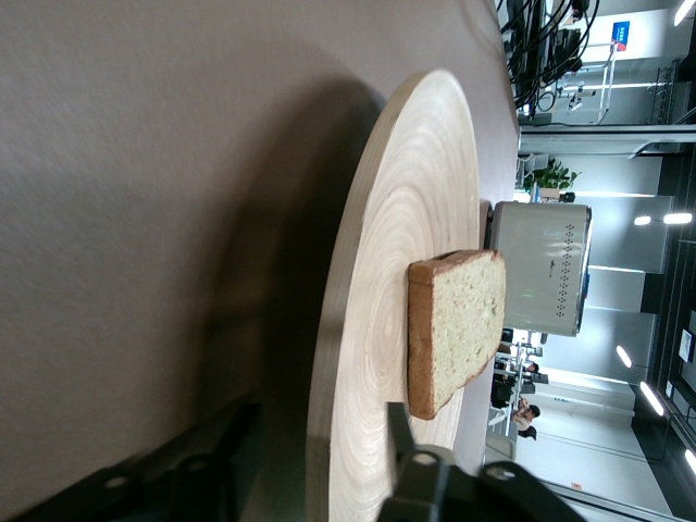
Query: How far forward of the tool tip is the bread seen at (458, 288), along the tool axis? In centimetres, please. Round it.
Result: 16 cm
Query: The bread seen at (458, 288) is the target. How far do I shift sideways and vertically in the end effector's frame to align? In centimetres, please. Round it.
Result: 9 cm to the right; 3 cm up
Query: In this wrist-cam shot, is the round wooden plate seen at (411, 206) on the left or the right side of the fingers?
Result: right
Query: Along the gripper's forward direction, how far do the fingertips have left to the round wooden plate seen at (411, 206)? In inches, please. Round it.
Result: 4 in
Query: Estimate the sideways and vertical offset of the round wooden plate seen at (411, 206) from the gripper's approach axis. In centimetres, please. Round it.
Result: 5 cm to the right; 9 cm up
